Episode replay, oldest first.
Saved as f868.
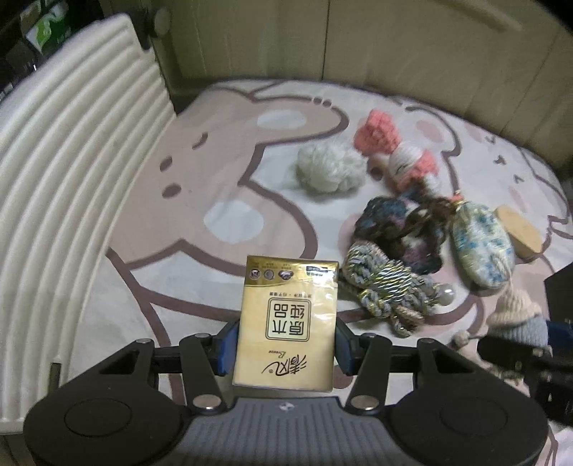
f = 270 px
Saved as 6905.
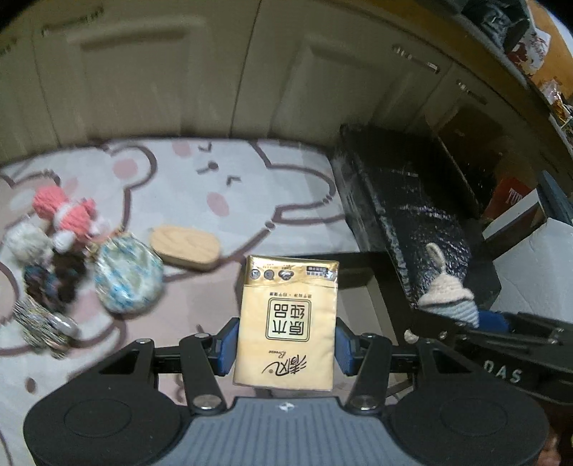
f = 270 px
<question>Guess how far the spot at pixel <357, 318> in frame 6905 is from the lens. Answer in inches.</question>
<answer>13.7</answer>
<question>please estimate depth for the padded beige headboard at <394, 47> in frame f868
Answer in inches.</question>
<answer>10.3</answer>
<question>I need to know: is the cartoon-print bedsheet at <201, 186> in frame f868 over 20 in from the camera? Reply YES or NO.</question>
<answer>NO</answer>
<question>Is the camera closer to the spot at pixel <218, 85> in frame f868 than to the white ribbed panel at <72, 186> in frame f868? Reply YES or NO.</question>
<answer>NO</answer>
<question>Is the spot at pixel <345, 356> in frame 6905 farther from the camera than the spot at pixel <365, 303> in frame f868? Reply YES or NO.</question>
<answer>NO</answer>
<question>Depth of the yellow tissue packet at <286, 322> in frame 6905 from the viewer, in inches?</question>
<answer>5.0</answer>
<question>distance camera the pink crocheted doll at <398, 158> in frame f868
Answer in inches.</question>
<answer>9.6</answer>
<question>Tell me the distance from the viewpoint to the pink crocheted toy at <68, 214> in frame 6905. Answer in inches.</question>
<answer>9.6</answer>
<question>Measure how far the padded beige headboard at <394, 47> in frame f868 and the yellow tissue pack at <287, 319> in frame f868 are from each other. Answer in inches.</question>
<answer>15.0</answer>
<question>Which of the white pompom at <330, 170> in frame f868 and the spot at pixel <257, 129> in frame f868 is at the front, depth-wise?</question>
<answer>white pompom at <330, 170> in frame f868</answer>
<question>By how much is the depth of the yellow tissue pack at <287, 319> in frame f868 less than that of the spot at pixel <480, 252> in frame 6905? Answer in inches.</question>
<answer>8.2</answer>
